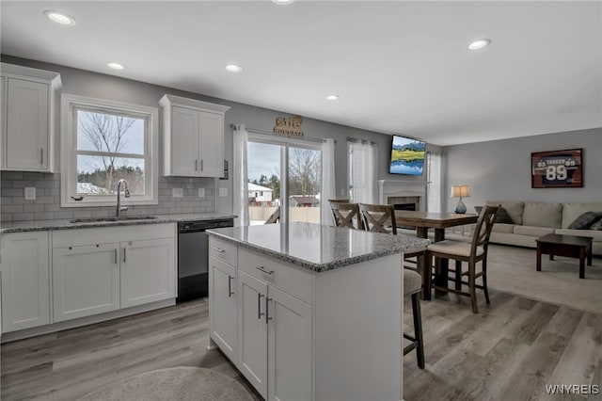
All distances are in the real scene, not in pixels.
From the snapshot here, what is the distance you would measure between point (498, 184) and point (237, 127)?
6.37 metres

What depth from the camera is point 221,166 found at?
3.66 meters

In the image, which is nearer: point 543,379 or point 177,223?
point 543,379

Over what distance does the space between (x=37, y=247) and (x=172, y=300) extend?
1251mm

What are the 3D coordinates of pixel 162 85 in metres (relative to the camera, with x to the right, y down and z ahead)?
(-1.63, -1.35, 3.47)

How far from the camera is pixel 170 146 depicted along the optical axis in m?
3.29

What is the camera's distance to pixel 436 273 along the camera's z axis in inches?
133

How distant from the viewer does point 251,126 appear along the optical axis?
14.0 feet

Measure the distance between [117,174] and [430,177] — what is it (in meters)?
6.96

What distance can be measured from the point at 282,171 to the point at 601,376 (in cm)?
390

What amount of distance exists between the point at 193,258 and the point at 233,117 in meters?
2.01

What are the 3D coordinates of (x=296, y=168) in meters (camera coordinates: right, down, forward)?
(-0.07, -0.53, 4.86)

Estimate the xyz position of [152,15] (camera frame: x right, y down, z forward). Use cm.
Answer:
(-106, -132, 212)

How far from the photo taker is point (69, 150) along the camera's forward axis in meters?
3.02

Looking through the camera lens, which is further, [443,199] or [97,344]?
[443,199]

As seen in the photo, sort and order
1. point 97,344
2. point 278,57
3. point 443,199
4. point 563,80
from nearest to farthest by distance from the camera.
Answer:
1. point 97,344
2. point 278,57
3. point 563,80
4. point 443,199

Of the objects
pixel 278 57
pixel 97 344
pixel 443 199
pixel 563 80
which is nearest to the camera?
pixel 97 344

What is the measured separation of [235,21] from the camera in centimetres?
220

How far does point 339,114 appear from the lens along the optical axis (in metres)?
4.75

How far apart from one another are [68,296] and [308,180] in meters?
3.45

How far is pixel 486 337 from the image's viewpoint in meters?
2.37

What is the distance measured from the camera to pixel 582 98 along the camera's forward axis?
3.93 metres
